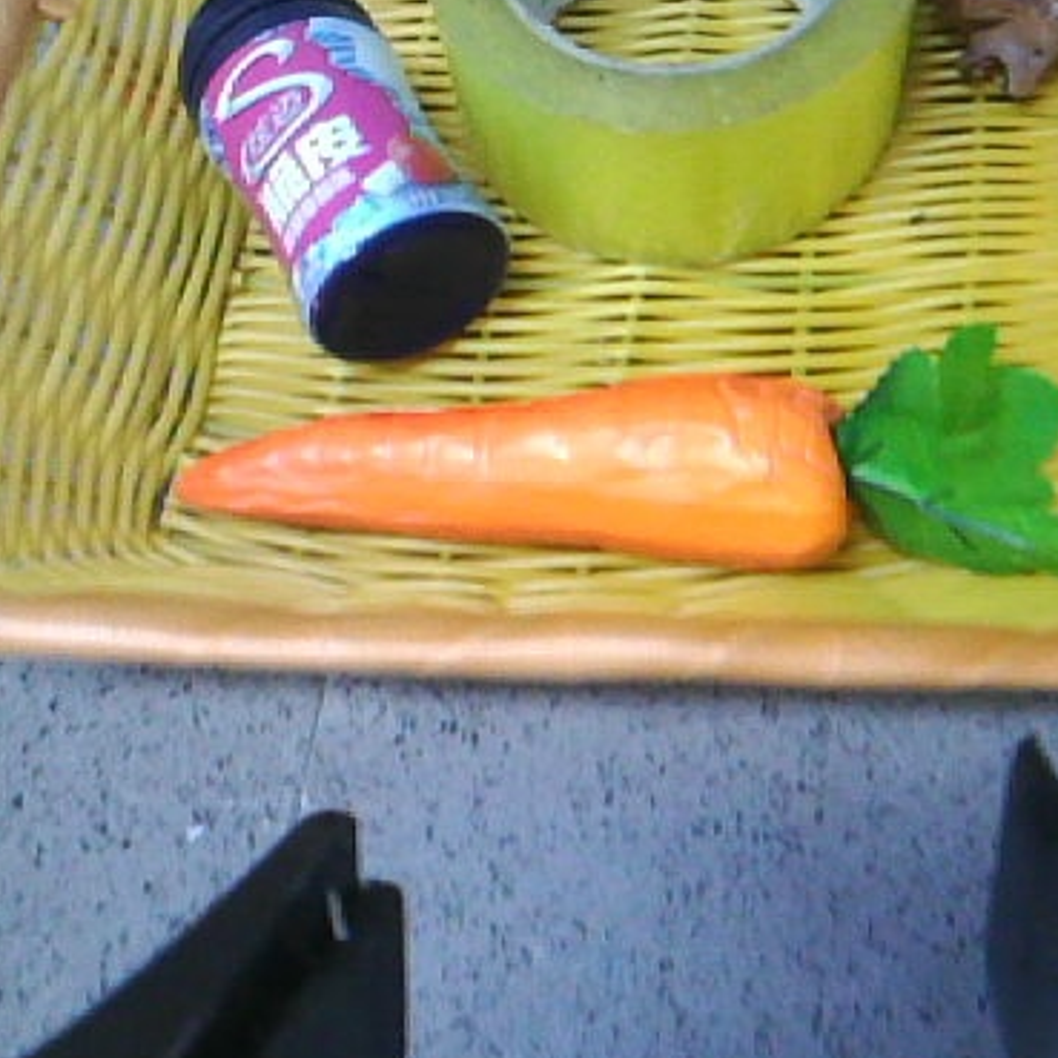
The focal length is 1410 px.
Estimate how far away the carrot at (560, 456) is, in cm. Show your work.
True size ≈ 11.9 cm
Edges: (272, 432), (844, 480)
Apparent size = √((844 - 272)² + (480 - 432)²) = 574 px
Distance = focal length · true size / apparent size = 1410 · 11.9 / 574 = 29.2 cm
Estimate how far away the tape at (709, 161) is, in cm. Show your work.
True size ≈ 9.9 cm
Edges: (451, 63), (904, 63)
Apparent size = 904 - 451 = 453 px
Distance = focal length · true size / apparent size = 1410 · 9.9 / 453 = 30.8 cm
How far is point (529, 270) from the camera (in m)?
0.338
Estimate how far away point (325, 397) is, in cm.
32.4
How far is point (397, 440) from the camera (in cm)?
28.9
